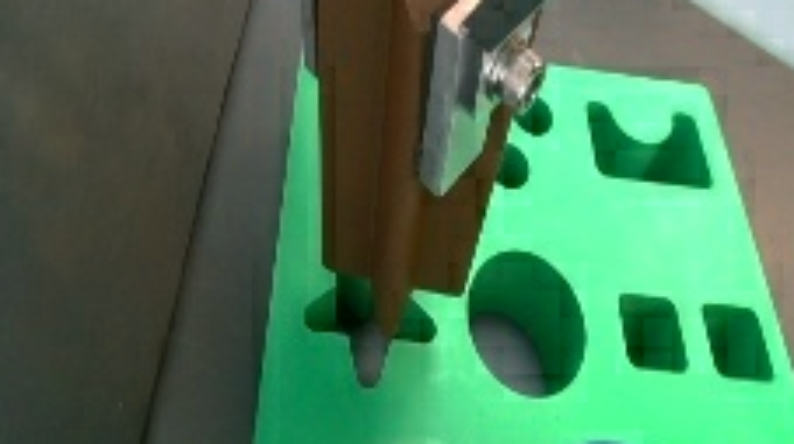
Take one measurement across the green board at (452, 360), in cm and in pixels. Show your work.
Physical span: about 22.8 cm
Edge pixels: (267, 360), (788, 360)
Apparent span = 788 - 267 = 521 px
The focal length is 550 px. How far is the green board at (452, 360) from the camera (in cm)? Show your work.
Depth = focal length * physical span / apparent span = 550 * 22.8 / 521 = 24.1 cm
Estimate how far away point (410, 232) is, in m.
0.17
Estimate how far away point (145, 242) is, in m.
0.27
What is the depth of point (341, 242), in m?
0.18
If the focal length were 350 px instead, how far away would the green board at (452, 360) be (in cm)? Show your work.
Depth = focal length * physical span / apparent span = 350 * 22.8 / 521 = 15.3 cm
